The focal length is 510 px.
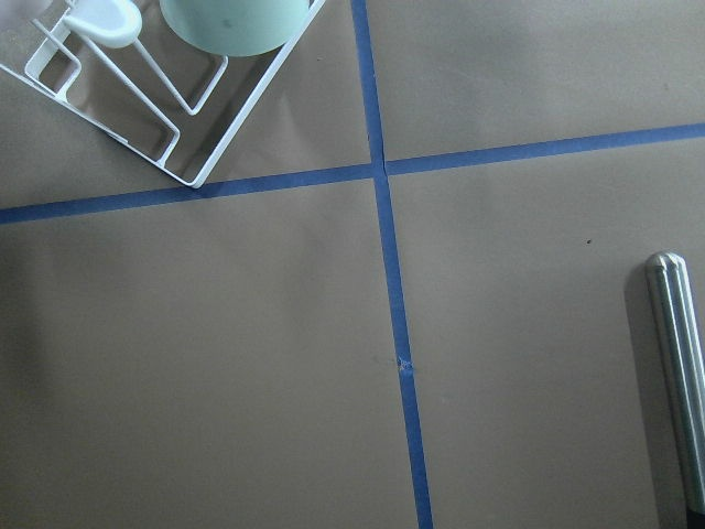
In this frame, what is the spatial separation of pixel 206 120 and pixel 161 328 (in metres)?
0.142

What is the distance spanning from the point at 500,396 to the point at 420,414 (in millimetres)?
56

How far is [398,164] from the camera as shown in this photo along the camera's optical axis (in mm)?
348

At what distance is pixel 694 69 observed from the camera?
0.355 metres

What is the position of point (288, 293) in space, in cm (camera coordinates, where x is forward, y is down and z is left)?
(34.5, 1.8, 4.4)

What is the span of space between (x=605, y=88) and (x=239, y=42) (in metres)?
0.253

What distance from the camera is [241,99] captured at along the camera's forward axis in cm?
34.2

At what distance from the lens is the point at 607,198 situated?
13.88 inches

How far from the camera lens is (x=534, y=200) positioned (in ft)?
1.151

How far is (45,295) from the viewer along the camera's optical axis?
0.338m

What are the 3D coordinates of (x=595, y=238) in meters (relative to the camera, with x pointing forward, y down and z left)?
(0.352, -0.020, -0.167)

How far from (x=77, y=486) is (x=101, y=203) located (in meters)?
0.189

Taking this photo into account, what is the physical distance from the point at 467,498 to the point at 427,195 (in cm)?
20.8

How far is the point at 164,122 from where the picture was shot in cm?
33.9

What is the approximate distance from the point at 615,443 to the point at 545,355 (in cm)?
7.8

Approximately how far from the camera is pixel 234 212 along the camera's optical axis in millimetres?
343

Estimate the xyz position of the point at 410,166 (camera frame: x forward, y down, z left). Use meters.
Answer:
(0.348, -0.068, -0.039)

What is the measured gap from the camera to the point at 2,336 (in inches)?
13.28
